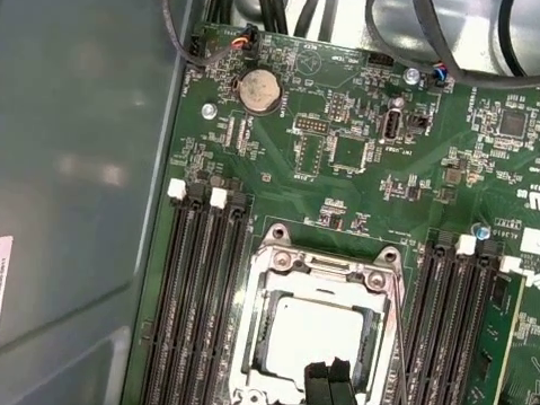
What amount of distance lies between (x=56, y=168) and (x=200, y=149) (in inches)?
3.53

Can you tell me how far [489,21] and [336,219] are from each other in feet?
0.417

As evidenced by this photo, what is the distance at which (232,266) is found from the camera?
22.2 centimetres

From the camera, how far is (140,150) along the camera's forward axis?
0.201 meters

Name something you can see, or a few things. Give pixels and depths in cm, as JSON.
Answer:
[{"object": "cpu cover", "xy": [321, 261], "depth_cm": 21.3}, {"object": "green motherboard", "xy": [362, 152], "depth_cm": 21.5}]

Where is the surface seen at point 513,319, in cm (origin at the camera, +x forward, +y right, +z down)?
(17.8, 10.0, 4.8)

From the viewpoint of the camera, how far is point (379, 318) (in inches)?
8.36

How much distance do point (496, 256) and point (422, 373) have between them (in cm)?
6.7

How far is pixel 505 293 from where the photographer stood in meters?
0.189

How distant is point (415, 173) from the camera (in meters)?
0.213

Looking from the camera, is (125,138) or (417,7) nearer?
(417,7)

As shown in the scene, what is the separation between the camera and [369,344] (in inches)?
8.51

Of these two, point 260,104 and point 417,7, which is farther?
point 260,104

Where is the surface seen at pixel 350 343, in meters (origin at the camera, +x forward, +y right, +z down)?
(0.212, 0.038, 0.067)

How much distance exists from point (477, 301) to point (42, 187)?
18.8 centimetres

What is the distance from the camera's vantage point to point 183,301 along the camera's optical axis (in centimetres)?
22.6

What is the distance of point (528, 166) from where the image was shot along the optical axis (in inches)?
8.10
